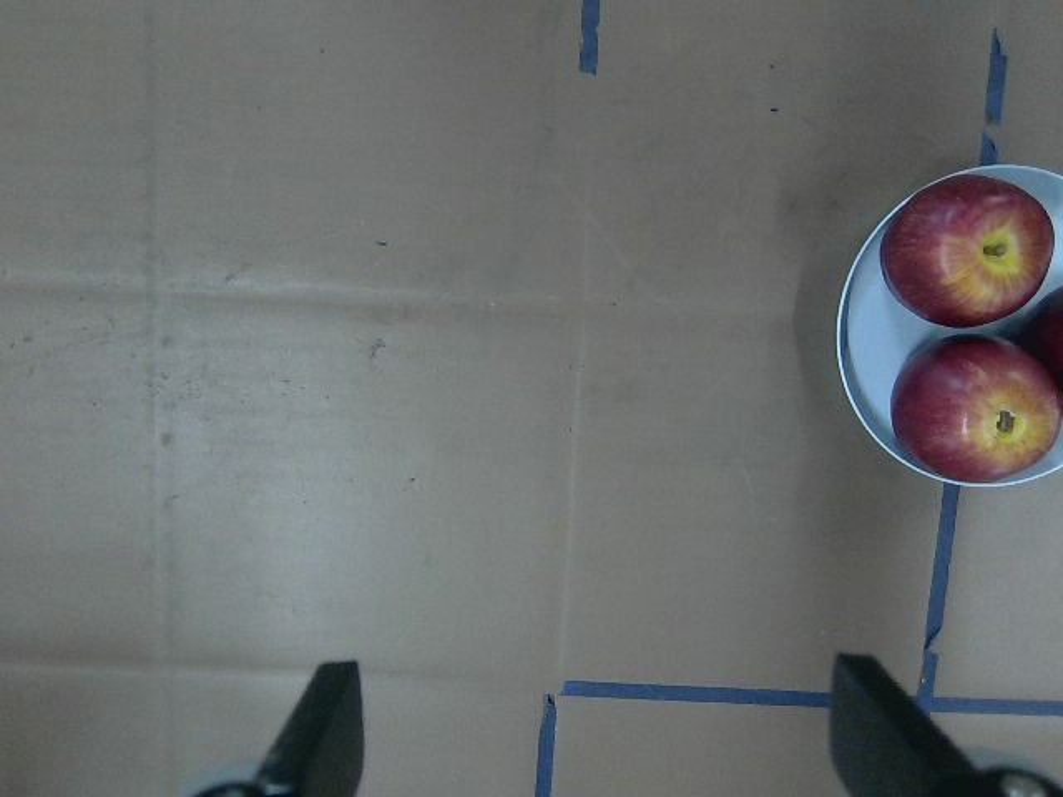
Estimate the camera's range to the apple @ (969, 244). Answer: approximately 0.383 m
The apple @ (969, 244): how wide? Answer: approximately 0.078 m
